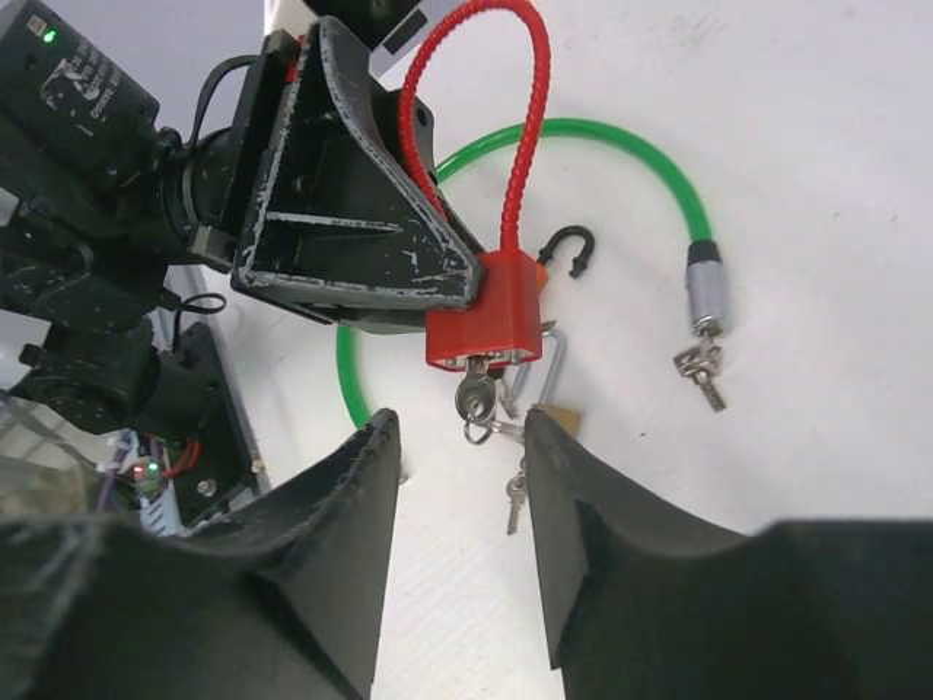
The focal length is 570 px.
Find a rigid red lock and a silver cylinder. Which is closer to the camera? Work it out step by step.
Rigid red lock: pixel (500, 328), depth ≈ 15.8 cm
Silver cylinder: pixel (707, 295), depth ≈ 31.3 cm
Comparison: 15.8 < 31.3
Closer: rigid red lock
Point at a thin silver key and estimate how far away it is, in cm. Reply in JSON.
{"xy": [513, 484], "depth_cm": 33.3}
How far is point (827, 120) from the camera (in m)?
0.350
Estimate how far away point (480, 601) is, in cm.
31.5
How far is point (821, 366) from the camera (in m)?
0.290
